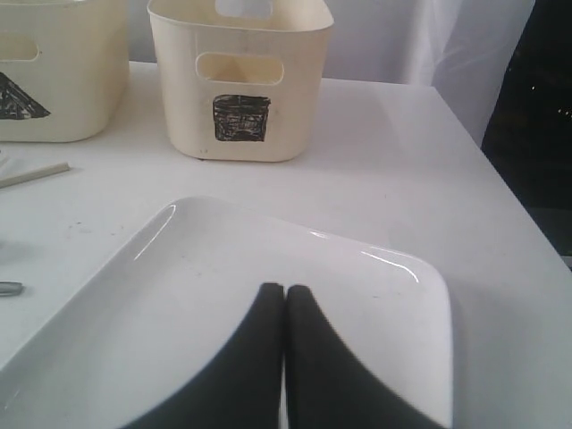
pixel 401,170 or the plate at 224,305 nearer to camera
the plate at 224,305
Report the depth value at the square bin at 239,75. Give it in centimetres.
That's 57.0 centimetres.
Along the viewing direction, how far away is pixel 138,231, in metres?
Looks like 0.350 metres.
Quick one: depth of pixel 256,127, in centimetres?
Approximately 45.7 centimetres.
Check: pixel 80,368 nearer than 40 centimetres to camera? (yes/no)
yes
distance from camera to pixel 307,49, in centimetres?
It's about 40.2 centimetres away.
